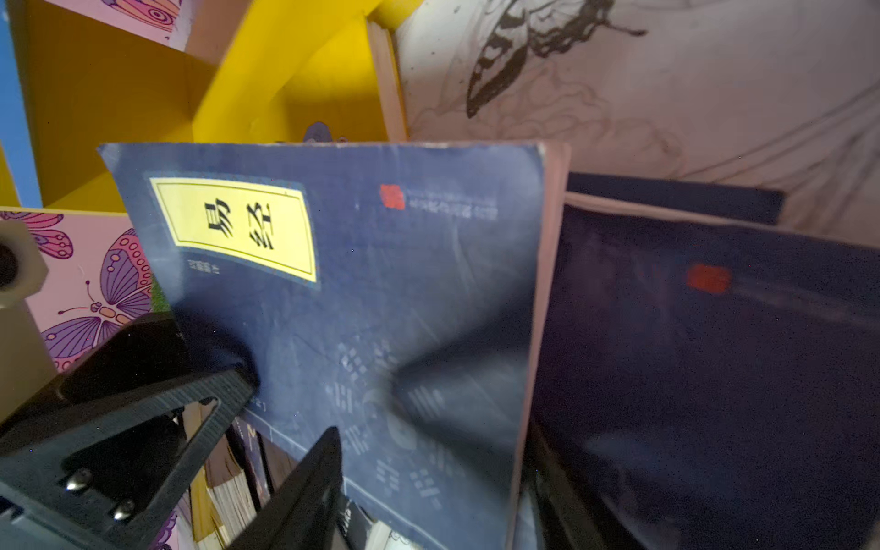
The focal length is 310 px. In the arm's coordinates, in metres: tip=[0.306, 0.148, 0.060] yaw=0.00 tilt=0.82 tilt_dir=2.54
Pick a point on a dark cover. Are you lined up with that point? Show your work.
Dark cover: pixel (707, 386)
Spot straight below the gripper: (432, 442)
Error right in the picture ≈ 0.064 m
Error up in the picture ≈ 0.023 m
Picture right, in the arm's axes = (cos(yaw), sin(yaw)) = (cos(0.00), sin(0.00)) = (1.000, 0.000)
Picture up, in the arm's axes = (-sin(yaw), cos(yaw)) = (0.000, 1.000)
Move = error right * picture right + error up * picture up = 0.064 * (1.000, 0.000) + 0.023 * (0.000, 1.000) = (0.064, 0.023) m
Target = tip + move = (0.306, 0.148) + (0.064, 0.023) = (0.370, 0.171) m
Distance to move = sqrt(0.064^2 + 0.023^2) = 0.068 m
Lined up (within 0.02 m)? 0.068 >= 0.02, so no
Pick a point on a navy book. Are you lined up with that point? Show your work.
Navy book: pixel (355, 268)
Spot straight below the gripper: (432, 442)
Error right in the picture ≈ -0.018 m
Error up in the picture ≈ 0.050 m
Picture right, in the arm's axes = (cos(yaw), sin(yaw)) = (cos(0.00), sin(0.00)) = (1.000, 0.000)
Picture up, in the arm's axes = (-sin(yaw), cos(yaw)) = (0.000, 1.000)
Move = error right * picture right + error up * picture up = -0.018 * (1.000, 0.000) + 0.050 * (0.000, 1.000) = (-0.018, 0.050) m
Target = tip + move = (0.306, 0.148) + (-0.018, 0.050) = (0.288, 0.198) m
Distance to move = sqrt((-0.018)^2 + 0.050^2) = 0.053 m
Lined up (within 0.02 m)? 0.053 >= 0.02, so no
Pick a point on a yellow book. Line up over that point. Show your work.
Yellow book: pixel (340, 101)
Spot straight below the gripper: (432, 442)
Error right in the picture ≈ -0.084 m
Error up in the picture ≈ 0.130 m
Picture right, in the arm's axes = (cos(yaw), sin(yaw)) = (cos(0.00), sin(0.00)) = (1.000, 0.000)
Picture up, in the arm's axes = (-sin(yaw), cos(yaw)) = (0.000, 1.000)
Move = error right * picture right + error up * picture up = -0.084 * (1.000, 0.000) + 0.130 * (0.000, 1.000) = (-0.084, 0.130) m
Target = tip + move = (0.306, 0.148) + (-0.084, 0.130) = (0.222, 0.278) m
Distance to move = sqrt((-0.084)^2 + 0.130^2) = 0.155 m
Lined up already (within 0.02 m)? 0.155 >= 0.02, so no
